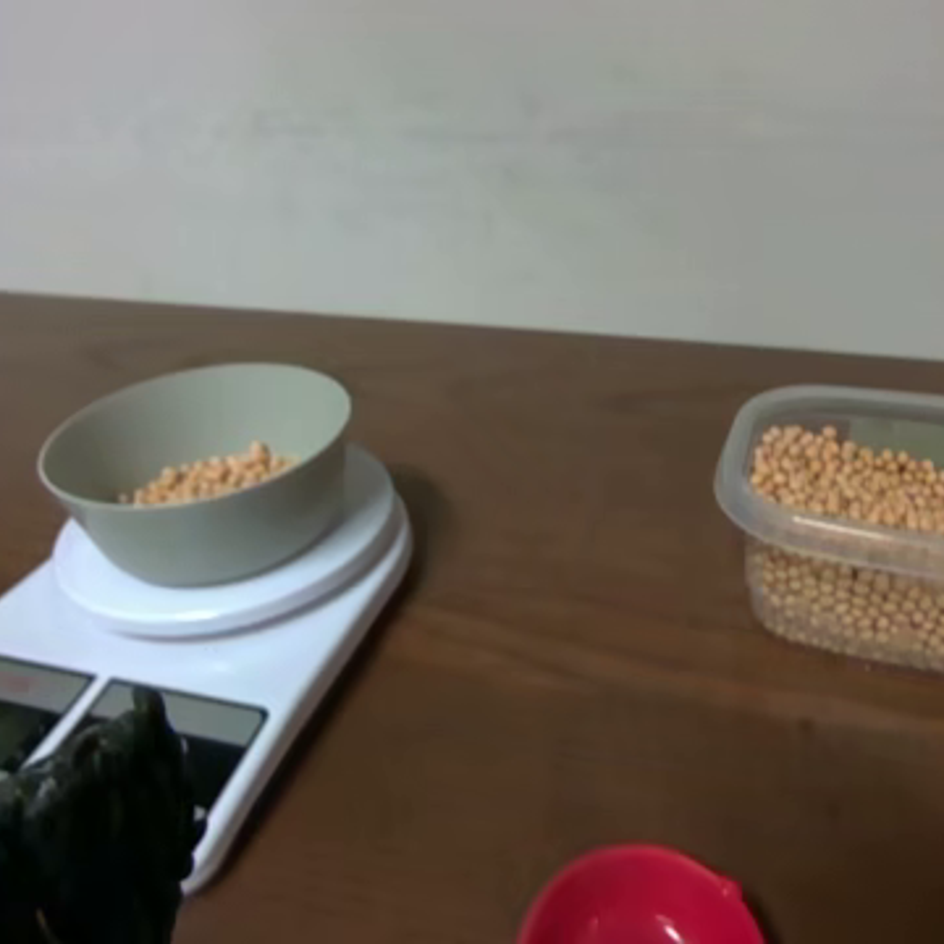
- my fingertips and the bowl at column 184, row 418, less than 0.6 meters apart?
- yes
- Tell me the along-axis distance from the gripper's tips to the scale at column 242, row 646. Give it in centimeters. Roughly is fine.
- 19 centimeters
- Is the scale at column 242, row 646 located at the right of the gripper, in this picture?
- no
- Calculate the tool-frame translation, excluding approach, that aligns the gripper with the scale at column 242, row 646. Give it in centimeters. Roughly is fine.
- left by 13 centimeters, then down by 13 centimeters
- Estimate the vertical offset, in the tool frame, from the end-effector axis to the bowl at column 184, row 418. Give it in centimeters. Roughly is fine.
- down by 7 centimeters
